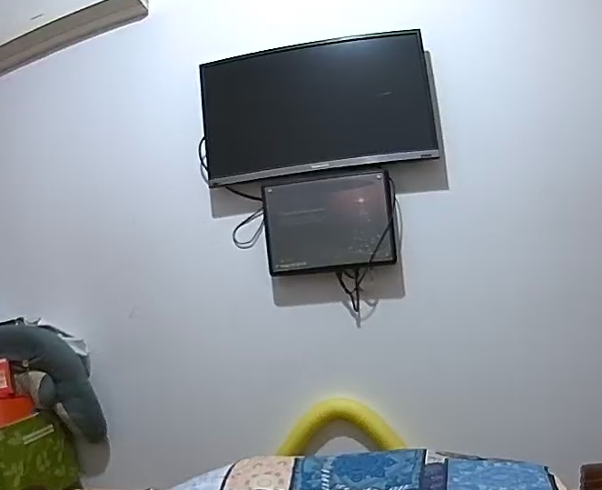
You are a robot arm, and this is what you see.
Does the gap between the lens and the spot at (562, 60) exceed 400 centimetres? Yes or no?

no

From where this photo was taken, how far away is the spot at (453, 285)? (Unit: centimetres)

Close to 170.1 centimetres.

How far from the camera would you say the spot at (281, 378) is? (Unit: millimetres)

Around 1794 millimetres.

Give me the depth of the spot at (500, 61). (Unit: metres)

It's about 1.712 metres away.

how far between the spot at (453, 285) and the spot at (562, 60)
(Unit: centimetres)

I'd say 86.2 centimetres.

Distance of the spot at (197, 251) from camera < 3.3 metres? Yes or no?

yes

